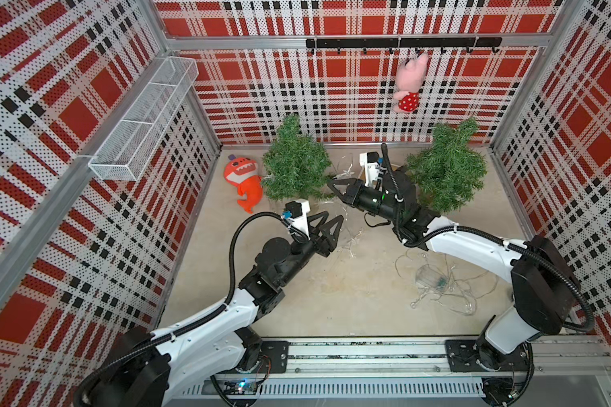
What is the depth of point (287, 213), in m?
0.650
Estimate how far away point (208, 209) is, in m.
1.062
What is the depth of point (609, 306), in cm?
74.8
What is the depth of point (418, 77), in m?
0.947
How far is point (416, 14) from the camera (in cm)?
87.2
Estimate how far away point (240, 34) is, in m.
0.915
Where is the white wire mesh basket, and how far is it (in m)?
(126, 155), 0.695 m
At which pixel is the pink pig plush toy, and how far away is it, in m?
(411, 75), 0.918 m
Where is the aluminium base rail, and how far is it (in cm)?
(371, 369), 73.9 cm
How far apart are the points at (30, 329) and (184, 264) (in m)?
0.395
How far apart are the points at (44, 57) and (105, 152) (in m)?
0.201
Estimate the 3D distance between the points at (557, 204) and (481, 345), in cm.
53.2
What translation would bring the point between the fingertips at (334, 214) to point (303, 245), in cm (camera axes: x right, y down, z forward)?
-6.8, 5.8, -8.3
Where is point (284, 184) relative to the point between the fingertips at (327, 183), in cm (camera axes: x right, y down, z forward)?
-11.9, 0.4, 3.9
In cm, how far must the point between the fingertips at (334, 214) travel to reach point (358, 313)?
30.3
